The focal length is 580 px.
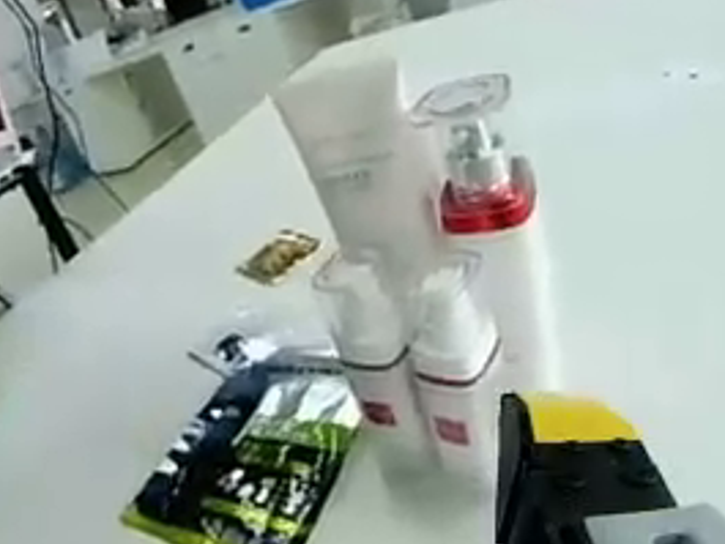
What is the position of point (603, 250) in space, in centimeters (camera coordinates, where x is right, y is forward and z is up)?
(16.4, 36.7, 0.7)

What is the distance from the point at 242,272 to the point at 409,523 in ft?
1.031

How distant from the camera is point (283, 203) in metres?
0.608

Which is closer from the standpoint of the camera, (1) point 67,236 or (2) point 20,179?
(2) point 20,179

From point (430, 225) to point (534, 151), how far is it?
31.4cm

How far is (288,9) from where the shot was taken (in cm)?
262.3

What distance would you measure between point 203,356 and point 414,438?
219 millimetres

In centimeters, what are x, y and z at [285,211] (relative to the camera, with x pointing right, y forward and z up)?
(-7.9, 59.1, 6.2)

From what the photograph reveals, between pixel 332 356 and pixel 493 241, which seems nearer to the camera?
pixel 493 241

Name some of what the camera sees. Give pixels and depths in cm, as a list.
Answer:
- bottles (439, 285): 20.3 cm

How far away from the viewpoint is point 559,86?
1.991 ft

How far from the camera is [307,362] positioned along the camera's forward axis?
0.375 metres

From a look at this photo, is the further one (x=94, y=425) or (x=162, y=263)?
(x=162, y=263)

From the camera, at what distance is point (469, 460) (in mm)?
237

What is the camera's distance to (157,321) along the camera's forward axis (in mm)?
483

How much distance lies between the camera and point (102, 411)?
0.391 meters

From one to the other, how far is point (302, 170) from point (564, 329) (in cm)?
42.4

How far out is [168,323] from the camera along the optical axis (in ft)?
1.556
